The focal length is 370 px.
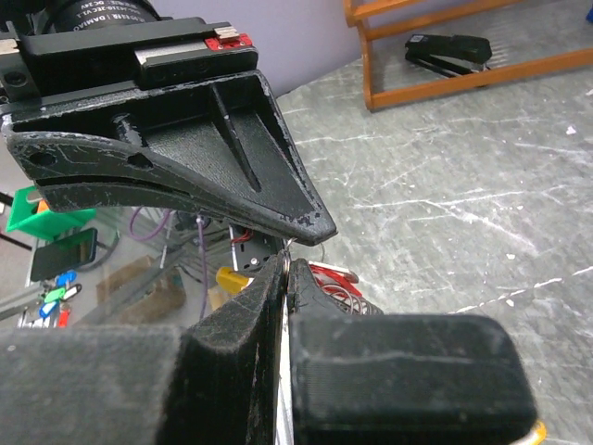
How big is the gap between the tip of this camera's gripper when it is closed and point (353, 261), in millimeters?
387

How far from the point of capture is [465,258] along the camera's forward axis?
0.473 meters

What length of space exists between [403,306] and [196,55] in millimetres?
414

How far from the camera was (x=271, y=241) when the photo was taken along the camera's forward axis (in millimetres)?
581

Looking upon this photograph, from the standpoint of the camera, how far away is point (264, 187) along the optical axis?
150 millimetres

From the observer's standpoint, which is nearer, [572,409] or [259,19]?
[572,409]

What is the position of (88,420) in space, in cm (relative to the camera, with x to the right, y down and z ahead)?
(-1.7, 1.6, 2.9)

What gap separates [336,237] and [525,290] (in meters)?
0.254

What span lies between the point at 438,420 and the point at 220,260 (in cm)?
60.7

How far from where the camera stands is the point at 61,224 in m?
0.758

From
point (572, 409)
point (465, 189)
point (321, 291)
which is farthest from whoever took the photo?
point (465, 189)

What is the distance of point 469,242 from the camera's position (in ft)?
1.574

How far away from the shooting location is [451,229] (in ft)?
1.627

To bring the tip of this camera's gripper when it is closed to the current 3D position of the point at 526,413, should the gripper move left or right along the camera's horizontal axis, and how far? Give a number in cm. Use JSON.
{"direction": "right", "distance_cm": 2.1}

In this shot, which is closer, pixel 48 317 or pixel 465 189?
pixel 465 189

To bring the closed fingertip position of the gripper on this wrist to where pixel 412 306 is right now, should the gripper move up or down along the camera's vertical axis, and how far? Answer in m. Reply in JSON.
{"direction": "down", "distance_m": 0.095}

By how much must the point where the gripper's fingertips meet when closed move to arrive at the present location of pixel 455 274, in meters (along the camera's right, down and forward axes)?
(0.199, 0.054, 0.319)

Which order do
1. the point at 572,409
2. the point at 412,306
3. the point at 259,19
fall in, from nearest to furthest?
the point at 572,409, the point at 412,306, the point at 259,19

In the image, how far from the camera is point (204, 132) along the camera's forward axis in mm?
155

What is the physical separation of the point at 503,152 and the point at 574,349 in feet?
0.881

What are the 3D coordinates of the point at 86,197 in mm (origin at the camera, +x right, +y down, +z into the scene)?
(-92, -9, 153)

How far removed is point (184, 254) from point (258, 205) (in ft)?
1.778

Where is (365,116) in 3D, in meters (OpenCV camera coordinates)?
(0.108, -0.181, 0.636)

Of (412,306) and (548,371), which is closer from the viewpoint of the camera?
(548,371)

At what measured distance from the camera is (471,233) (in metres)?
0.484

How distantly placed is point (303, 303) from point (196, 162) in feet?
0.272

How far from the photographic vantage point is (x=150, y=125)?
0.149 m
